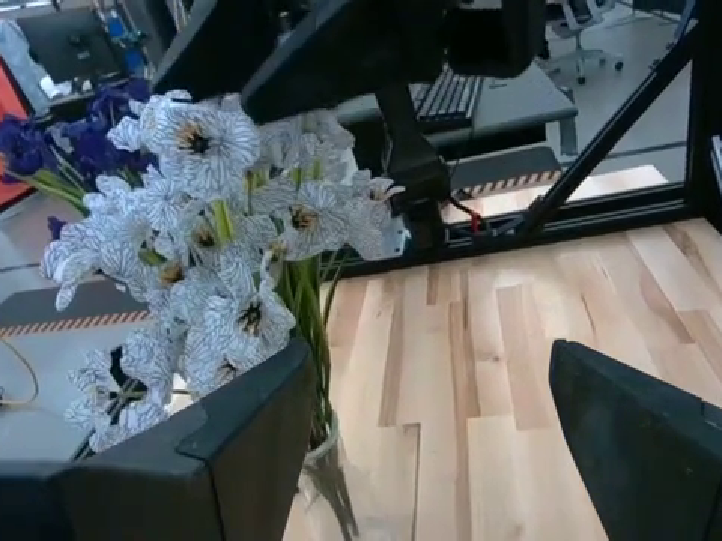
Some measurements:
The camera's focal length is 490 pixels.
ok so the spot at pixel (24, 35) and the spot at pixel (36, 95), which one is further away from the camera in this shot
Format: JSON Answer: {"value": "spot at pixel (36, 95)"}
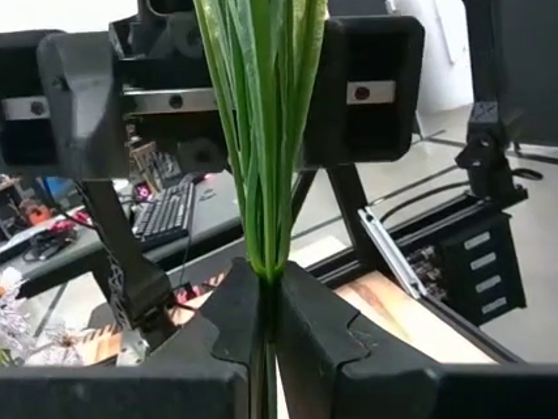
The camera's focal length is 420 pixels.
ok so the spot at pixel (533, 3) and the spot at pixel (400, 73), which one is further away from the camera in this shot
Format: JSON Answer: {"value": "spot at pixel (533, 3)"}
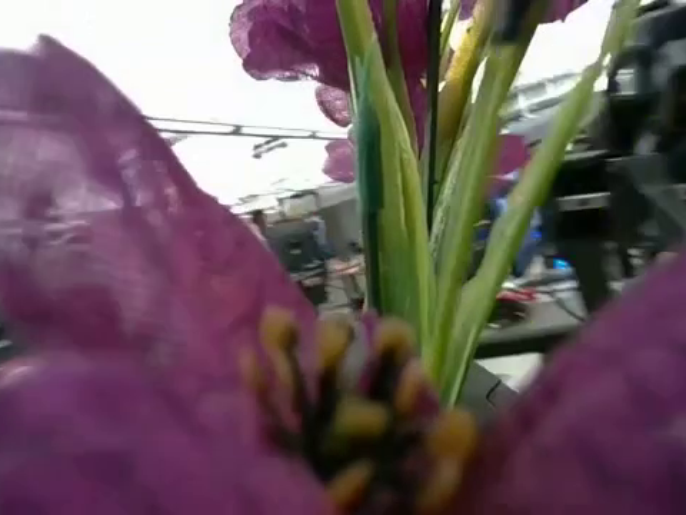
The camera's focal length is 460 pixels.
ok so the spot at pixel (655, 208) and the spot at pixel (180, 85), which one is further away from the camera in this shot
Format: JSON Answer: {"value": "spot at pixel (180, 85)"}
